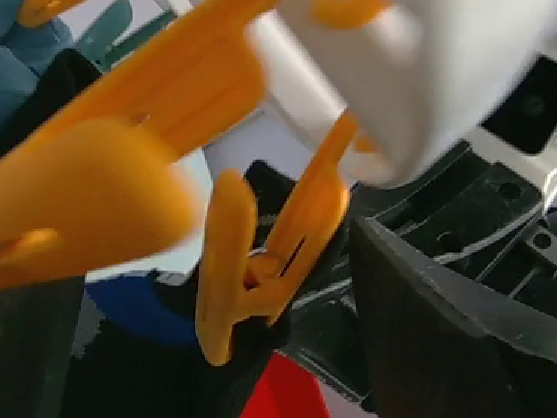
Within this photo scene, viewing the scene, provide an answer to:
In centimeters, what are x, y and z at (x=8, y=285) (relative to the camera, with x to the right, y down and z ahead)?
(-4.5, 1.3, 9.6)

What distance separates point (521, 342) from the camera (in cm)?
7.8

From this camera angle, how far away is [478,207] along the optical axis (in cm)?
22.6

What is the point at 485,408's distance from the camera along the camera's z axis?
0.08 m

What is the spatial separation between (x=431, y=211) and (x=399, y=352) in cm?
12.2

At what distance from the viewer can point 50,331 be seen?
0.12 m

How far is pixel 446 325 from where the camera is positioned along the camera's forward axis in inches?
3.57

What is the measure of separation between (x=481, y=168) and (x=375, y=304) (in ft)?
0.42

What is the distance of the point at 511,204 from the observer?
0.23 meters

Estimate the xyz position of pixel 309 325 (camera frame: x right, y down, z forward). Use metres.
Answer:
(0.009, 0.038, 0.202)

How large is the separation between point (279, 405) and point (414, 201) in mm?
722

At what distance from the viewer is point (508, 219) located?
22.3cm

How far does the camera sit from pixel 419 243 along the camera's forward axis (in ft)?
0.72

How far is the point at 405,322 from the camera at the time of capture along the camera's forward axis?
111 mm

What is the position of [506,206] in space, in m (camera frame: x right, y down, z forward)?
(0.082, -0.002, 0.226)
